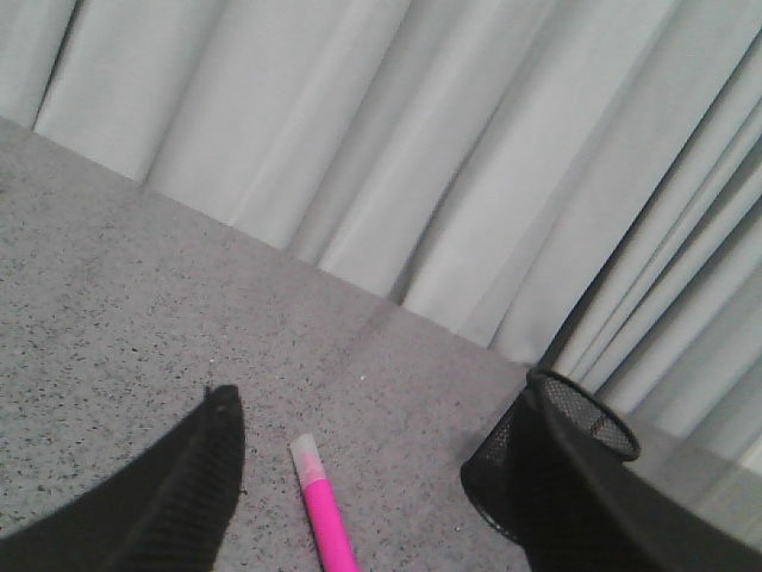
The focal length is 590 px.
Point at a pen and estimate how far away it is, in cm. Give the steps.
Location: (325, 520)
Edges: (305, 510), (335, 501)
Span in the image = √((335 - 305)² + (510 - 501)²) = 31 px
Actual span ≈ 1.7 cm
Distance from the camera = focal length × actual span / span in the image = 590 × 1.7 / 31 = 32.4 cm
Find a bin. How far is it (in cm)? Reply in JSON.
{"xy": [535, 459], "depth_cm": 11.0}
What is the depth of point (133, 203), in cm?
54.2
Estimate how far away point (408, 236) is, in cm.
66.7
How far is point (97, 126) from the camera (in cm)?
55.9
